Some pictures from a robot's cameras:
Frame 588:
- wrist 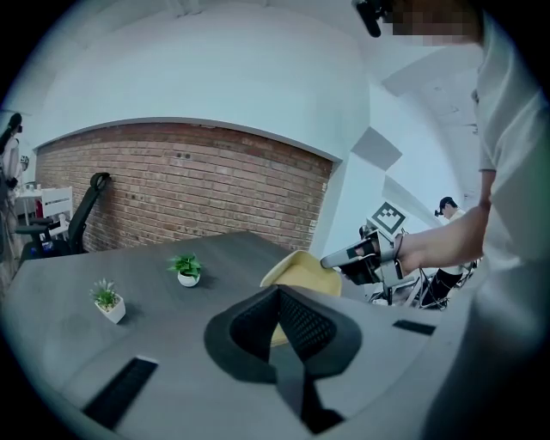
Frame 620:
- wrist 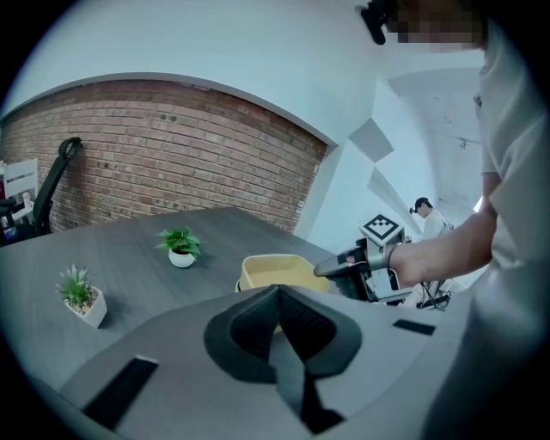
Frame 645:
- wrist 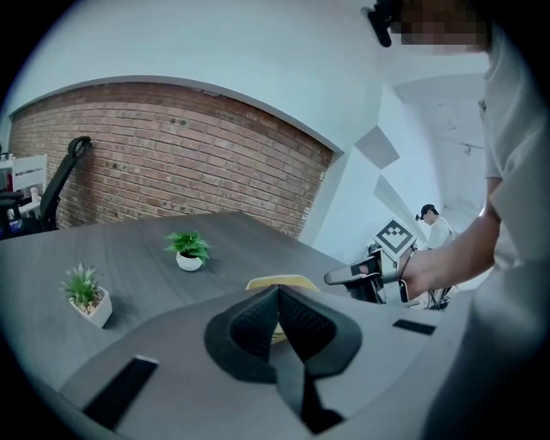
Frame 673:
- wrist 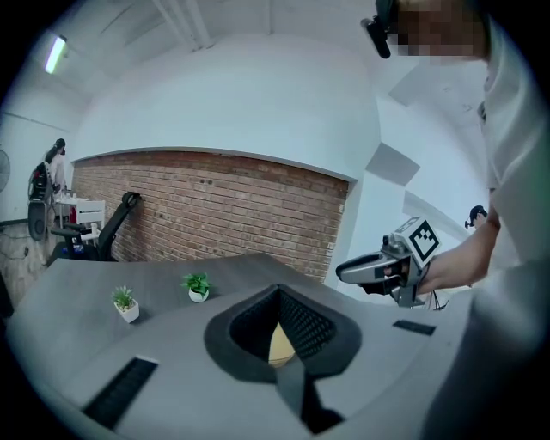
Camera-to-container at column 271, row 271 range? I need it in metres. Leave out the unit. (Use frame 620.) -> 0.27
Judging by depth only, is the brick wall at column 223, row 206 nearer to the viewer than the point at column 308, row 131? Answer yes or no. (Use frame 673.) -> No.
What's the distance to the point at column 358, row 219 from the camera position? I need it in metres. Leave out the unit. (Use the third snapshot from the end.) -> 1.09
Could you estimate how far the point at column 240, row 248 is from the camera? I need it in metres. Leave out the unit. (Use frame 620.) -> 0.43
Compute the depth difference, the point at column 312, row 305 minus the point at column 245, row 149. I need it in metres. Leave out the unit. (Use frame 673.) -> -0.72
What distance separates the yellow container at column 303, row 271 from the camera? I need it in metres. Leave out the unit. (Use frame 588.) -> 0.27
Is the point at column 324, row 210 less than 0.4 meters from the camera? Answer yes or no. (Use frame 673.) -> No.
